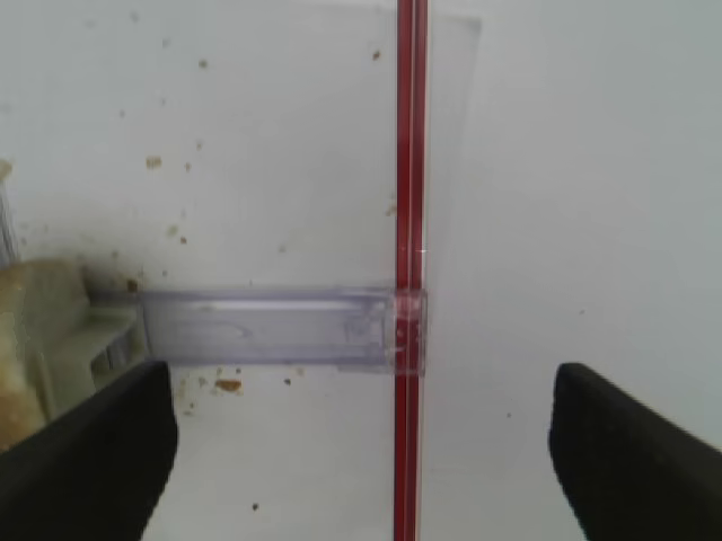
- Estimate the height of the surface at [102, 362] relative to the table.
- roughly 35 mm
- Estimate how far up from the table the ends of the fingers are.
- roughly 105 mm
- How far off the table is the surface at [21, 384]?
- roughly 77 mm
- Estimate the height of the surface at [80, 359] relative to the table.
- roughly 47 mm
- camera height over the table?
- roughly 209 mm
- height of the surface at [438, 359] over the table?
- roughly 0 mm
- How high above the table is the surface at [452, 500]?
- roughly 0 mm
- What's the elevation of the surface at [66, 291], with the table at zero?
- roughly 31 mm
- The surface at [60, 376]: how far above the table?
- roughly 57 mm
